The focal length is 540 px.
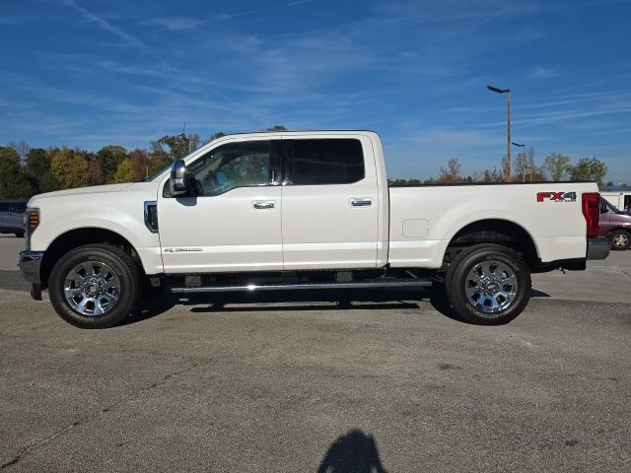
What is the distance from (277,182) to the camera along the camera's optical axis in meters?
6.00

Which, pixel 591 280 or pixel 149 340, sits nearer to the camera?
pixel 149 340

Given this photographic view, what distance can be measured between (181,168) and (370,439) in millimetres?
3445

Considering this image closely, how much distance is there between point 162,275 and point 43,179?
78121 millimetres

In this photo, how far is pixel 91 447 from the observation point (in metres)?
3.24

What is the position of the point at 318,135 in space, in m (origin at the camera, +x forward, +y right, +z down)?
(6.22, 0.04, -1.17)

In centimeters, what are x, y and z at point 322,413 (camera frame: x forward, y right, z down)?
(371, 5, 122)

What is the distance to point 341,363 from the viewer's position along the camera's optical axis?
479 cm

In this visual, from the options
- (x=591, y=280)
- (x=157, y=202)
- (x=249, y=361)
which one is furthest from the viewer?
(x=591, y=280)

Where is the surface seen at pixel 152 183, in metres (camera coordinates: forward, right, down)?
(6.01, -1.82, -0.59)

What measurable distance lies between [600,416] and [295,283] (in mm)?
3330

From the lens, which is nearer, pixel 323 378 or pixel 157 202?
pixel 323 378

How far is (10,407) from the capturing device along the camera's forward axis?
3.84 metres

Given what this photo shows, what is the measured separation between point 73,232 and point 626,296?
775cm

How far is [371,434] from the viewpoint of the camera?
134 inches

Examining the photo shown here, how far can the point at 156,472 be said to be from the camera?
2965 mm

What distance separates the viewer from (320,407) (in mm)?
3811

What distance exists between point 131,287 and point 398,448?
3781 millimetres

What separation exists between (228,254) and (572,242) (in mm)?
3853

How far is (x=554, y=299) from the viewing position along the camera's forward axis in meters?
7.73

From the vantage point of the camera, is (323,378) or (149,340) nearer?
(323,378)

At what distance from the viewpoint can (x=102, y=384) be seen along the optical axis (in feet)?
14.0

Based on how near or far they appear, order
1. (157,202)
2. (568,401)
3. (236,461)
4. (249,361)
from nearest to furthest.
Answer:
(236,461), (568,401), (249,361), (157,202)
